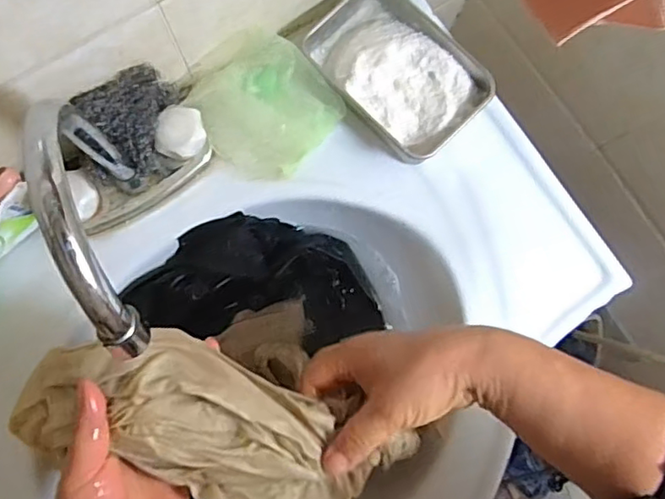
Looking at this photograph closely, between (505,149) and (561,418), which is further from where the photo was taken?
(505,149)

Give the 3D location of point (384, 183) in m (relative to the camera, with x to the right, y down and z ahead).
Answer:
(0.045, -0.058, 0.517)

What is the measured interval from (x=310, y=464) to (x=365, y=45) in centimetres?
33.5

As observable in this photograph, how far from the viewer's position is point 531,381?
0.346 meters

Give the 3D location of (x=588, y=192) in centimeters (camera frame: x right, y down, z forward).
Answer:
(32.6, -7.5, 77.8)

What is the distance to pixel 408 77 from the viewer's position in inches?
20.01

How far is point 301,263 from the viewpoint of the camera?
0.553 m

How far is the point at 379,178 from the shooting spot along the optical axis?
51.7 centimetres

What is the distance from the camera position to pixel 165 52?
430mm

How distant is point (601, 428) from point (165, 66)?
377 mm

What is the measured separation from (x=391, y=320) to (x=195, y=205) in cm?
20.9

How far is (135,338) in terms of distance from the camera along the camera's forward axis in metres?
0.319

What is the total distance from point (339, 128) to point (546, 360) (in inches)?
10.02

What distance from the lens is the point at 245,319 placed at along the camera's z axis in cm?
55.8

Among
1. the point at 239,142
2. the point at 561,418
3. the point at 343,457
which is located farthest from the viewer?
the point at 239,142

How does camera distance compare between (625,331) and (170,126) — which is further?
(625,331)

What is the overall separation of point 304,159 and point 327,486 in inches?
9.97

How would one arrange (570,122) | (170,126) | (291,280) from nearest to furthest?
1. (170,126)
2. (291,280)
3. (570,122)

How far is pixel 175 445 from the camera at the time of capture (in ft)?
1.177

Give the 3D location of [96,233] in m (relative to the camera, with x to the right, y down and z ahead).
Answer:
(-0.199, -0.013, 0.493)

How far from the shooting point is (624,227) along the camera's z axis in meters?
0.760

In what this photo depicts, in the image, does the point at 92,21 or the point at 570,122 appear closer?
the point at 92,21

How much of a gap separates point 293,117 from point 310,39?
68 millimetres
